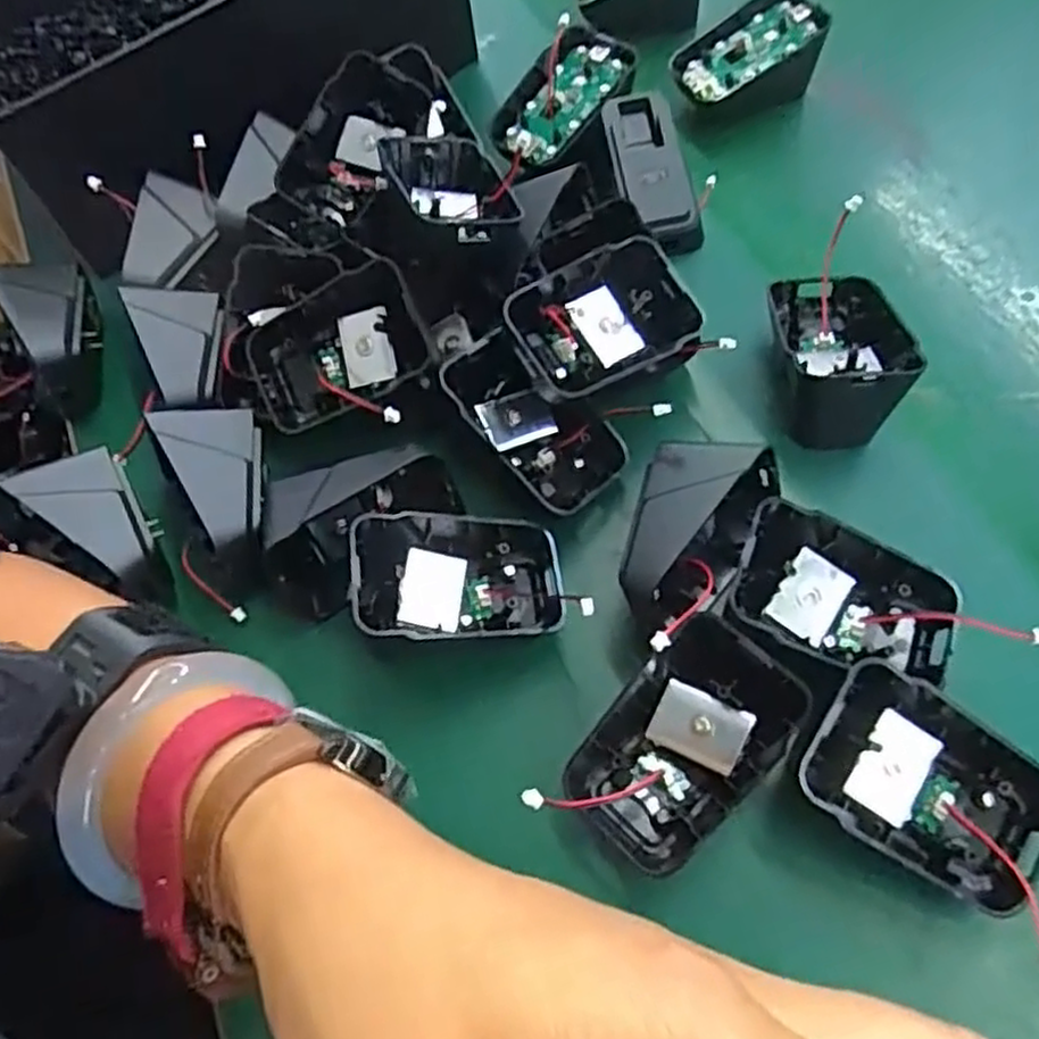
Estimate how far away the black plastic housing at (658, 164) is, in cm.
36.0
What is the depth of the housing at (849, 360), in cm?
31.3
